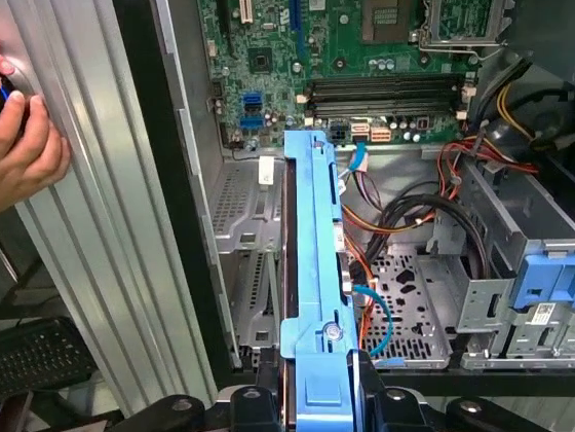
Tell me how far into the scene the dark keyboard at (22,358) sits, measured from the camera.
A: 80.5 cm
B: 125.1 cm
A
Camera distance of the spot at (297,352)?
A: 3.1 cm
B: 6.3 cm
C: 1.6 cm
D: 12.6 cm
D
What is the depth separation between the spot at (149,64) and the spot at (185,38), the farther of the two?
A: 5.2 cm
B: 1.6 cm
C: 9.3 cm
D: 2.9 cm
C
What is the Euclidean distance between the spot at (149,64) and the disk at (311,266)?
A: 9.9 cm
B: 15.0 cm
B
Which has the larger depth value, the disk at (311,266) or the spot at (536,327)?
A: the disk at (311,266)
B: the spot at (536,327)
B
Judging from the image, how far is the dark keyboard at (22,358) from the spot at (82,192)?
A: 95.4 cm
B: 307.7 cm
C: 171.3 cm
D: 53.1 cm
D
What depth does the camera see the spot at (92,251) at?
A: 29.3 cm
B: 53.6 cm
B
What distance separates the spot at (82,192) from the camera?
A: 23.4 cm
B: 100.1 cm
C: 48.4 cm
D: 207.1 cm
C
